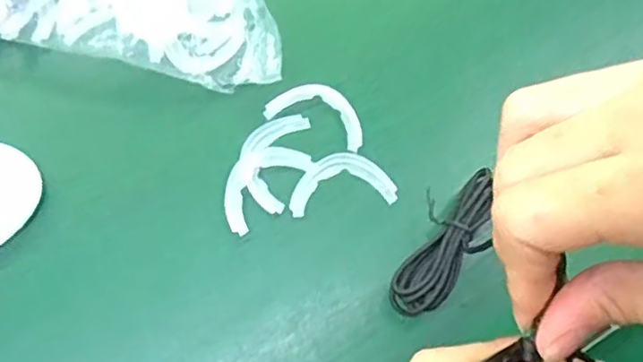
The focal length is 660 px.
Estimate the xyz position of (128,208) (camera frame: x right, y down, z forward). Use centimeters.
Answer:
(-11.6, 1.6, 39.7)

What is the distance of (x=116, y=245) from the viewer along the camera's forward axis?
1.279ft

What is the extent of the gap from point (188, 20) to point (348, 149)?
0.13 metres

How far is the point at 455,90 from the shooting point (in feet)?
1.39

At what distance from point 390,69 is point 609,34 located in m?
0.15

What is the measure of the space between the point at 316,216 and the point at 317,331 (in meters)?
0.07

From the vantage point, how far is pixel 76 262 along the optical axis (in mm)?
387

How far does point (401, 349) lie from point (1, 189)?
246mm

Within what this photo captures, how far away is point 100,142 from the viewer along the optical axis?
1.360 feet

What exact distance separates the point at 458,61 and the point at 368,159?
9.2 cm

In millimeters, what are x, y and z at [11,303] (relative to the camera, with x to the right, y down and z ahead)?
(-177, 70, 377)

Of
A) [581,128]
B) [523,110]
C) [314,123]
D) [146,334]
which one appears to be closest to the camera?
[581,128]

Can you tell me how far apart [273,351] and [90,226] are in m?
0.13

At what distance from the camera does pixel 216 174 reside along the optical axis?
0.40m

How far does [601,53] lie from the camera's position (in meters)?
0.43

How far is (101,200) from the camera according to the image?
0.40m

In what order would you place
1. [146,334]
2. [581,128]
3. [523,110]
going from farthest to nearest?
[146,334] → [523,110] → [581,128]

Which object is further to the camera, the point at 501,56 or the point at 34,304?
the point at 501,56

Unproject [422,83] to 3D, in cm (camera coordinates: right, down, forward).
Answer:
(6.5, -6.2, 42.6)

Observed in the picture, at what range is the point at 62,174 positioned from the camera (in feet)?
1.33

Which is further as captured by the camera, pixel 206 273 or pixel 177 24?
pixel 177 24

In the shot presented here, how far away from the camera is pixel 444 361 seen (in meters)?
0.21

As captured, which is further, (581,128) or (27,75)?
(27,75)
